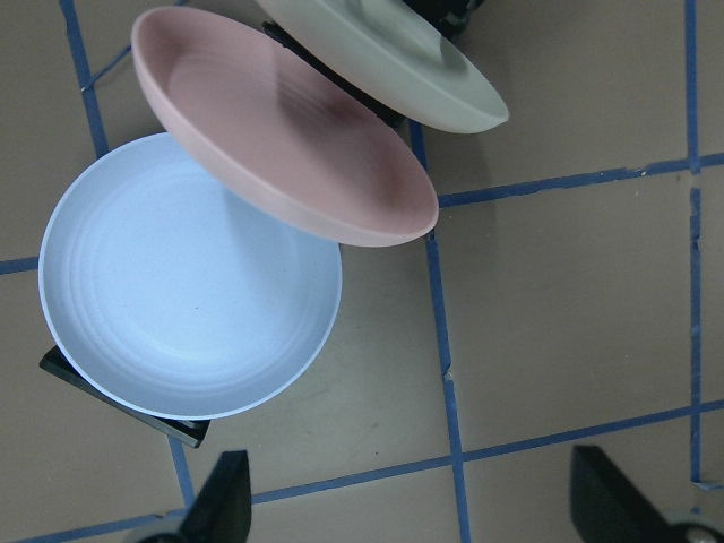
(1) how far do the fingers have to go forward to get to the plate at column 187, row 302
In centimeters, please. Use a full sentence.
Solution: The fingertips would come level with the plate at column 187, row 302 after a forward move of 23.3 cm.
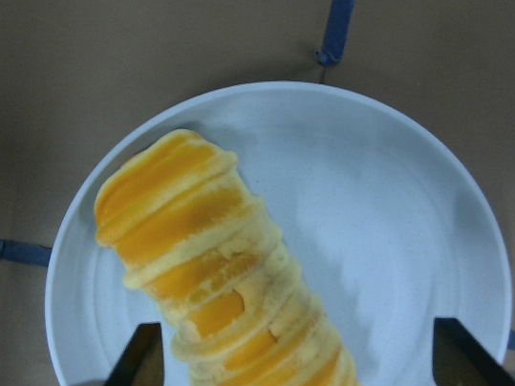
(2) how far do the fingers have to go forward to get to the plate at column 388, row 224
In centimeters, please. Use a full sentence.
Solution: The fingertips would come level with the plate after a forward move of 5.9 cm.
